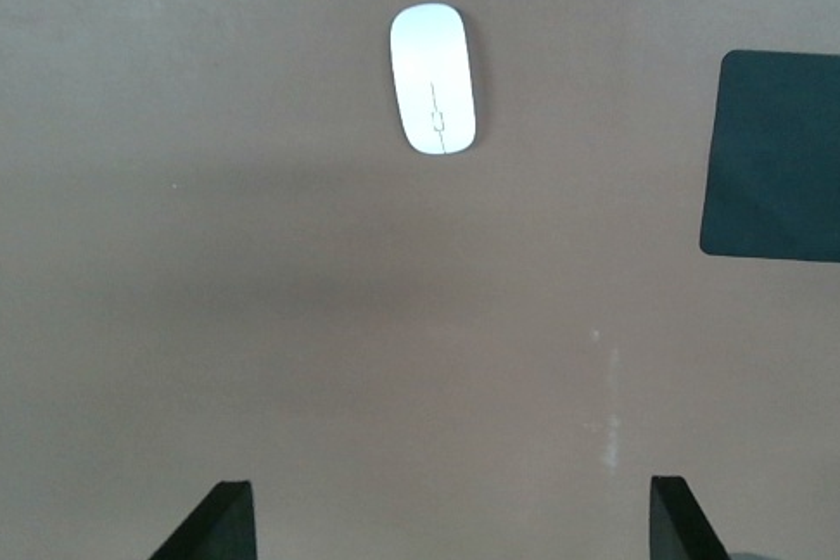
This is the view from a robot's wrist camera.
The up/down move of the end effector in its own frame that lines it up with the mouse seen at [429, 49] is 174 millimetres up.
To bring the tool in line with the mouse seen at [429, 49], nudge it left.
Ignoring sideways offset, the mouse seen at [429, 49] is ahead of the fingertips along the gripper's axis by 360 millimetres.
